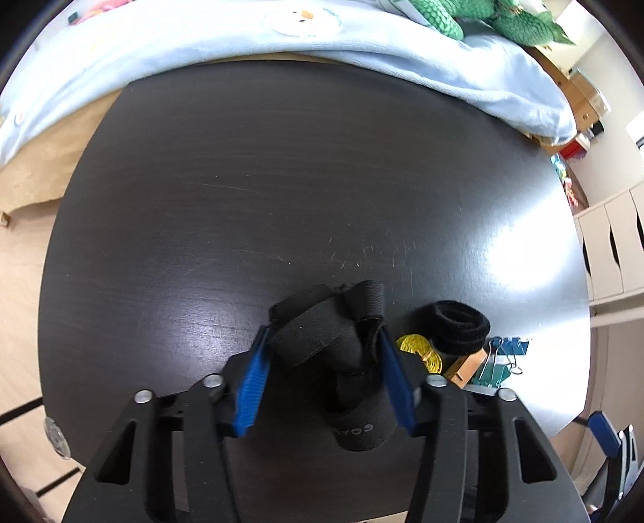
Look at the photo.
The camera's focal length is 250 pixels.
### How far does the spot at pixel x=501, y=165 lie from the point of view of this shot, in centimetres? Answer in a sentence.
From where the picture was taken, the spot at pixel x=501, y=165 is about 19.3 cm away.

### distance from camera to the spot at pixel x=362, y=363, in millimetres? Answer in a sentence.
The camera is separated from the spot at pixel x=362, y=363 by 97 mm.

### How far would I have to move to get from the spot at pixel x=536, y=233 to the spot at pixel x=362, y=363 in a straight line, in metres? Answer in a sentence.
The estimated distance from the spot at pixel x=362, y=363 to the spot at pixel x=536, y=233 is 0.229 m.

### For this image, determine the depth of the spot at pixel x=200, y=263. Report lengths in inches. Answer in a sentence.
Looking through the camera, the spot at pixel x=200, y=263 is about 5.0 in away.

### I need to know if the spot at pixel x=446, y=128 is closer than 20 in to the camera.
Yep

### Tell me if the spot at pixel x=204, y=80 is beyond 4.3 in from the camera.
Yep

